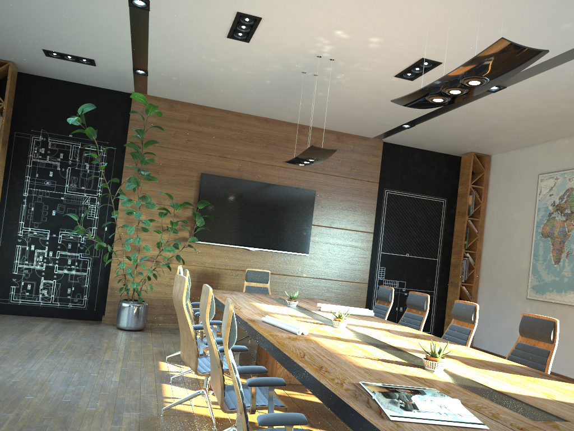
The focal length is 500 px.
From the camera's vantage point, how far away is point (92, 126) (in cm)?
792

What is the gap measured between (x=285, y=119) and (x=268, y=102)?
0.89 metres

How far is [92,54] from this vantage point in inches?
257

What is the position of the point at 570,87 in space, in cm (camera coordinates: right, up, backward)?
(333, 177, -582)

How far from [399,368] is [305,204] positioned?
19.6 ft

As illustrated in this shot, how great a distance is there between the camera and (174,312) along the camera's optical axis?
8165 mm

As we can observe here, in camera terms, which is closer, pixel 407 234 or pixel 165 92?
pixel 165 92

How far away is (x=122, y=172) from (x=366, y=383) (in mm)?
6661

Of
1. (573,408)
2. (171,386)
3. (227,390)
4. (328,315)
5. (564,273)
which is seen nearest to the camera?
(573,408)

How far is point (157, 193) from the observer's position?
26.6 ft

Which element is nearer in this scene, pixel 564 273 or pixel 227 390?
pixel 227 390

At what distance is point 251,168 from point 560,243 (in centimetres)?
504

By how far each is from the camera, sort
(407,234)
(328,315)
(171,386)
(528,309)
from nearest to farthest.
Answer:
(171,386), (328,315), (528,309), (407,234)

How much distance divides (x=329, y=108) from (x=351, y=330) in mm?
4355

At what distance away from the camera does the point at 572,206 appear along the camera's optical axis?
24.6ft

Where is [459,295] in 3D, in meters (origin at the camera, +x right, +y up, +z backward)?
(3.32, -1.09, -9.53)

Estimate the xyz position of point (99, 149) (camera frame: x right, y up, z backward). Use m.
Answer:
(-3.00, 1.42, -7.94)

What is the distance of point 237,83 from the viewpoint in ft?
23.1

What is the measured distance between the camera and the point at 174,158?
8.17 meters

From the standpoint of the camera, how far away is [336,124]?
8.55m

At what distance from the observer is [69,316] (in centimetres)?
781

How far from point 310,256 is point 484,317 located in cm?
340

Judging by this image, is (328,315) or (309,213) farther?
(309,213)
